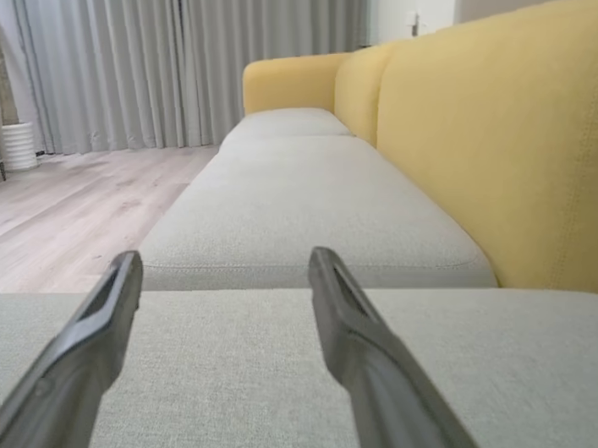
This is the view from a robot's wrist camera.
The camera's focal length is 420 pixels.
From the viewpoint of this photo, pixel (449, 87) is 88.6 cm away.
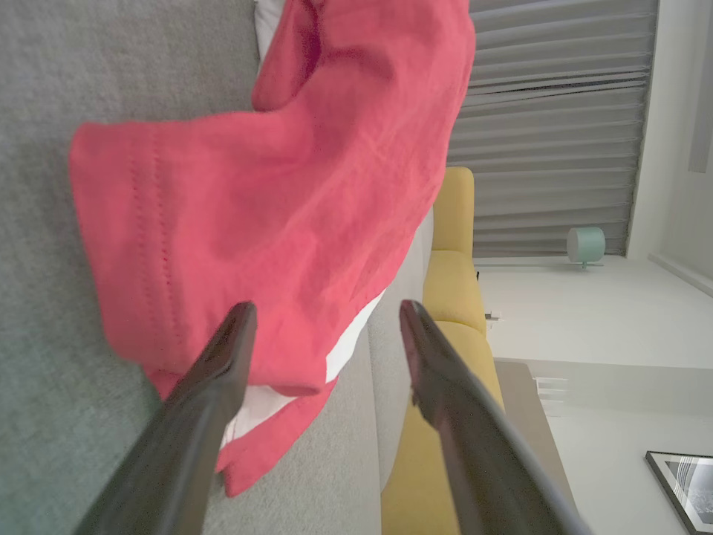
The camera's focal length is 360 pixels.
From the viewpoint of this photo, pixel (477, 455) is 6.4 cm away.
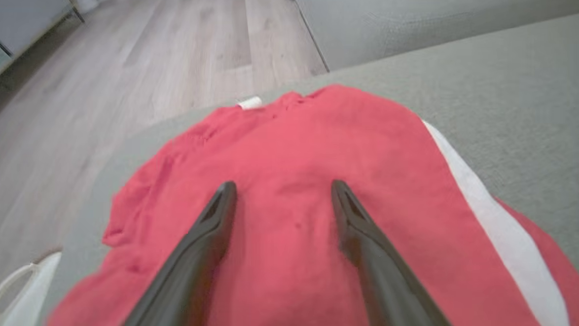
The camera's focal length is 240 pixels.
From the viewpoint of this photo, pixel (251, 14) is 139.5 cm away.
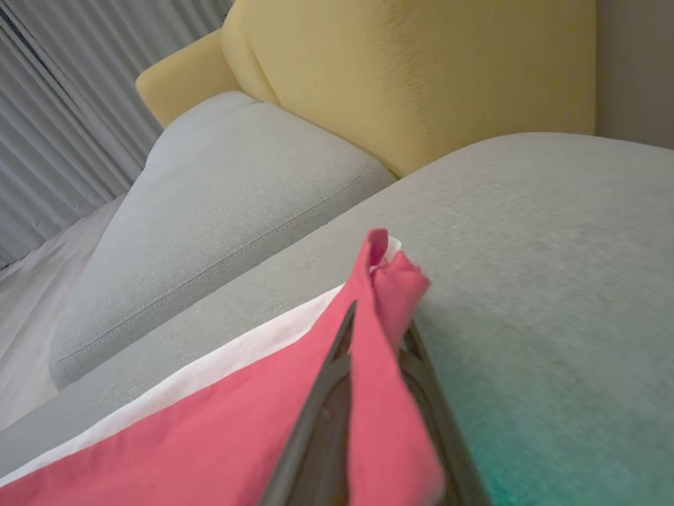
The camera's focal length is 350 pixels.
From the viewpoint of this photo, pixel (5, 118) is 281.9 cm away.
